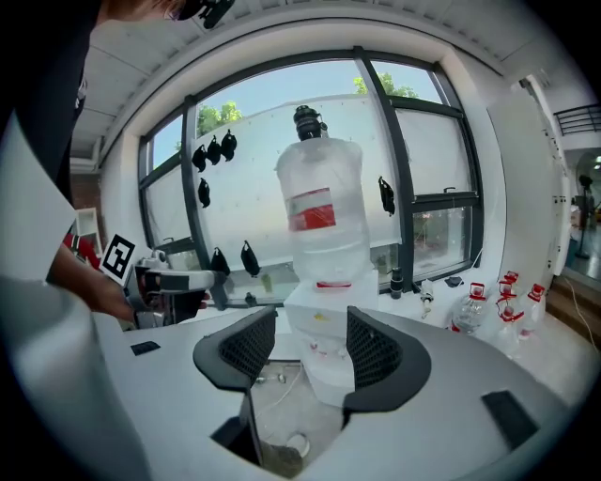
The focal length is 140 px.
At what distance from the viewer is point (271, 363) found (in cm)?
92.4

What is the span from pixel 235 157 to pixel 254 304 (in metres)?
1.189

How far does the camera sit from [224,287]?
123.0 centimetres

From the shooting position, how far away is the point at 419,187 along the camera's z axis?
853 millimetres

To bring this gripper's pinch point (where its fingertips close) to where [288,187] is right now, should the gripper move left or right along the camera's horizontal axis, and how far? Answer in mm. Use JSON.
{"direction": "left", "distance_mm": 47}

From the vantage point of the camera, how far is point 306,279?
468 mm

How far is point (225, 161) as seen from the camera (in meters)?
0.977

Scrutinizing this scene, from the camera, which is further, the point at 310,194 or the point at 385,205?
the point at 385,205

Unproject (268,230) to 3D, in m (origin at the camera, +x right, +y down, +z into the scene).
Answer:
(-0.303, -0.075, 1.072)

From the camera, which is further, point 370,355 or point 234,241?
point 234,241

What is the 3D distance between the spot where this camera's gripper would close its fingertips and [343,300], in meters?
0.328

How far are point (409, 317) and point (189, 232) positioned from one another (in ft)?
6.165

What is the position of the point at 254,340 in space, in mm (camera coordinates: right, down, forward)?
(-32, 60, 72)

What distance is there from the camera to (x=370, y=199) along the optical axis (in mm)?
955

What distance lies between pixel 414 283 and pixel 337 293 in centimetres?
97.5

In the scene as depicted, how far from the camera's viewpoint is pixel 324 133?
1.344 feet

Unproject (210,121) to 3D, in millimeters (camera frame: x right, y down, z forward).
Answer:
(-886, -1090, 921)

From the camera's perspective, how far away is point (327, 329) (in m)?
0.390

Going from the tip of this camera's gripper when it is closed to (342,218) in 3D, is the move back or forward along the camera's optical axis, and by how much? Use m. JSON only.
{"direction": "forward", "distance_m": 0.252}

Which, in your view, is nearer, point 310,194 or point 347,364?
point 310,194

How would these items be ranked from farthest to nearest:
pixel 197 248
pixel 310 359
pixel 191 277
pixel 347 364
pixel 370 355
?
pixel 197 248, pixel 310 359, pixel 347 364, pixel 191 277, pixel 370 355

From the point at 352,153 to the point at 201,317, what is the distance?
1695 millimetres

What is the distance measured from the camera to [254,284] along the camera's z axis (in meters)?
1.188

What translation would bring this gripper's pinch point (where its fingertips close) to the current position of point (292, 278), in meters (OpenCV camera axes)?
(-0.115, 0.262, 1.034)

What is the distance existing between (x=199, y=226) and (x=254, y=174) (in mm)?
668

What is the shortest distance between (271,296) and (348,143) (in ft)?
4.038

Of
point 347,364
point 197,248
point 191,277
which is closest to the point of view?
point 191,277
